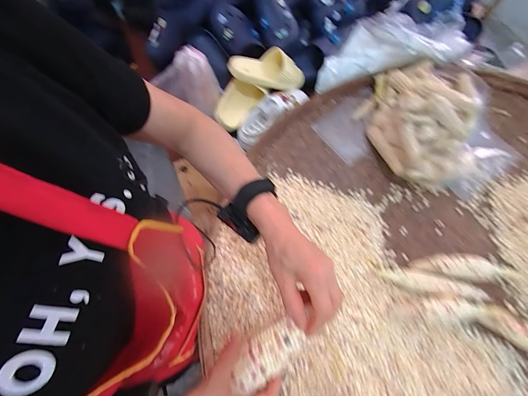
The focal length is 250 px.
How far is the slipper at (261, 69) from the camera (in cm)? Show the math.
Edge pixels: (227, 64), (304, 75)
Real size parallel to the image plane: about 22.4 cm
Apparent size = sqrt((304 - 227)^2 + (75 - 64)^2) = 78 px
Depth = focal length * real size / apparent size = 250 * 22.4 / 78 = 71.8 cm
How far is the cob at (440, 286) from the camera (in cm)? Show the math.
Edge pixels: (378, 271), (488, 300)
Real size parallel to the image plane: about 26.2 cm
Apparent size = sqrt((488 - 378)^2 + (300 - 271)^2) = 114 px
Depth = focal length * real size / apparent size = 250 * 26.2 / 114 = 57.5 cm
